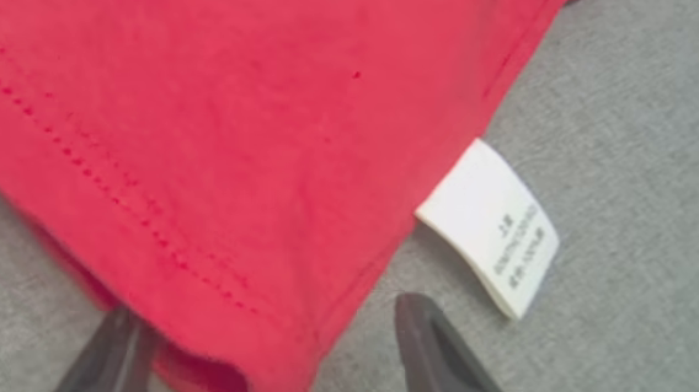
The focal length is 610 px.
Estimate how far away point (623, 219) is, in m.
0.146
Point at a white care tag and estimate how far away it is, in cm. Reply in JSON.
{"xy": [480, 209], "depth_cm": 12.0}
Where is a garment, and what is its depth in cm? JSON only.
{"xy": [202, 0], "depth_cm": 12.3}
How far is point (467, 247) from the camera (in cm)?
11.5
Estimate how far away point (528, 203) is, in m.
0.125
